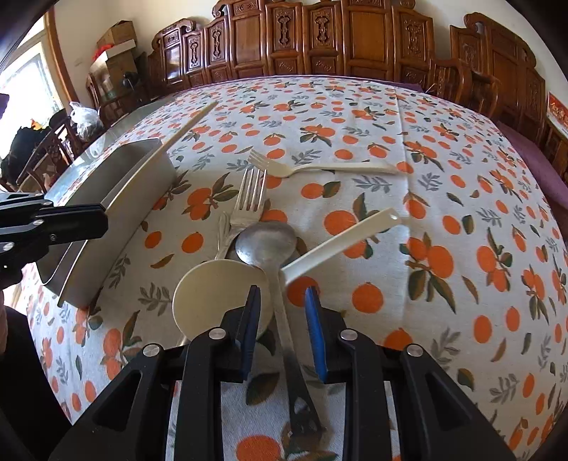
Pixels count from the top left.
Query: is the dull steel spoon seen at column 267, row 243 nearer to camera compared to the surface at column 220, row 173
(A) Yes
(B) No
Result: (A)
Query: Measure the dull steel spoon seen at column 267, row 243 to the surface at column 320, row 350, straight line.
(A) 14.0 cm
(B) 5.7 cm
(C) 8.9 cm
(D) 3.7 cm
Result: (C)
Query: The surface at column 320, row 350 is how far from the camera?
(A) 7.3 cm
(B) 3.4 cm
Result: (A)
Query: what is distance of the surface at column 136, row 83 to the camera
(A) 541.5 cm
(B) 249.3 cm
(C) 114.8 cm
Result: (C)
